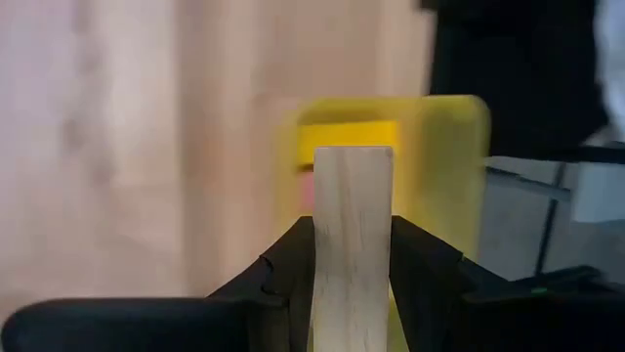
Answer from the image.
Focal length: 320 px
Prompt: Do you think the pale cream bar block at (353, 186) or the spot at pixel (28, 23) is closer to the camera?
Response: the pale cream bar block at (353, 186)

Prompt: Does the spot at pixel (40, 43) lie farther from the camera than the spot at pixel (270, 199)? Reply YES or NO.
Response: NO

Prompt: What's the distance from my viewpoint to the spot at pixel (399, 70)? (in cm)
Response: 23.8 centimeters

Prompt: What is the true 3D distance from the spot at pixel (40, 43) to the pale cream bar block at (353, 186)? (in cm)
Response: 17.7 centimeters

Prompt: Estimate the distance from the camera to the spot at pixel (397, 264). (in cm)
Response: 8.4 centimeters

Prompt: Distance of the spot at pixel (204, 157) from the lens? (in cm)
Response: 19.8 centimeters

